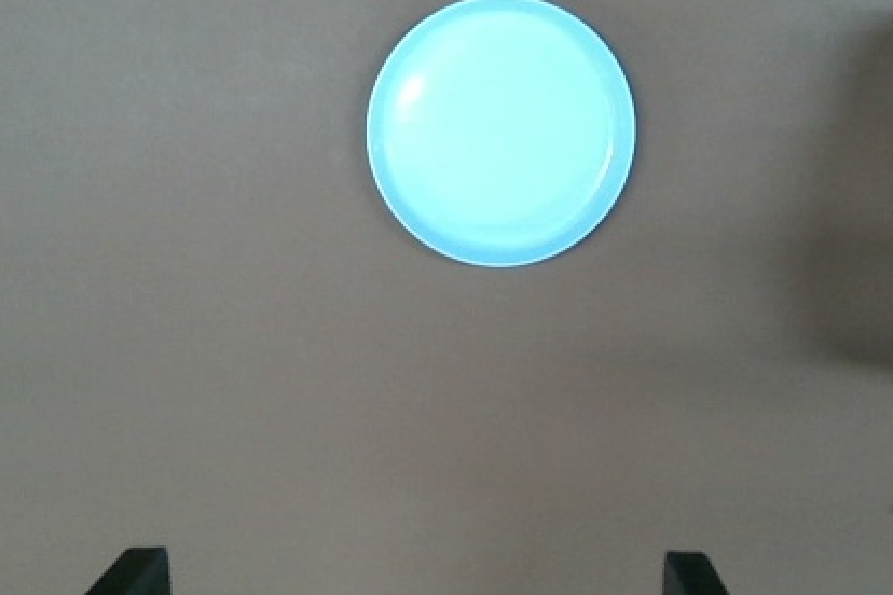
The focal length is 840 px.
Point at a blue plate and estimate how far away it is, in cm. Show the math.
Position in the image: (501, 106)
Opposite edges: (367, 131), (635, 131)
Size in the image = 635 - 367 = 268 px
Real size ≈ 18.6 cm
Distance from the camera = focal length * real size / size in the image = 840 * 18.6 / 268 = 58.3 cm
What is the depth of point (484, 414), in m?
0.63
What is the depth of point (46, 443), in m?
0.65
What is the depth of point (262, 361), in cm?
63.0
